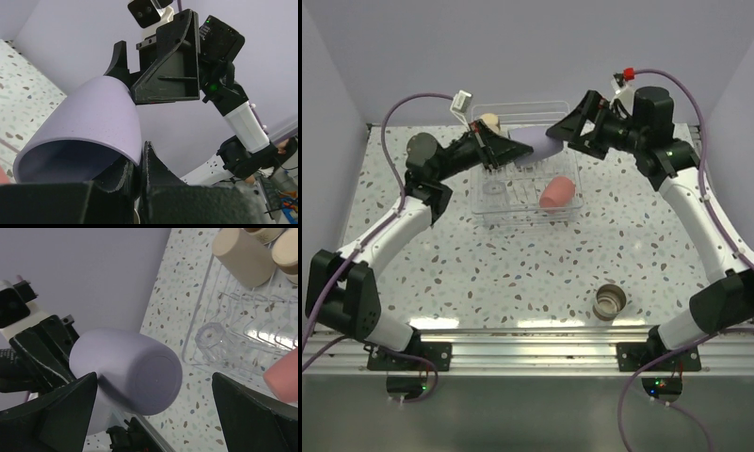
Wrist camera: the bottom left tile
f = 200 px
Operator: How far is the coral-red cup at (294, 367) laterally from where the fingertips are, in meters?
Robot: right: 0.201
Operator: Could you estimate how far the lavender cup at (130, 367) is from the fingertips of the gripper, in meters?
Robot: 0.027
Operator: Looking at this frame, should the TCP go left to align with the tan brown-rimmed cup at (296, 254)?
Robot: No
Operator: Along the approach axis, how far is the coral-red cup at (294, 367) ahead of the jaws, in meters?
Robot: 0.084
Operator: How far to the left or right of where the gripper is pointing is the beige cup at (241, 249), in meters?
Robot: right: 0.158
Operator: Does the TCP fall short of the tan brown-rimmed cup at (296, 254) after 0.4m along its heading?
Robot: No
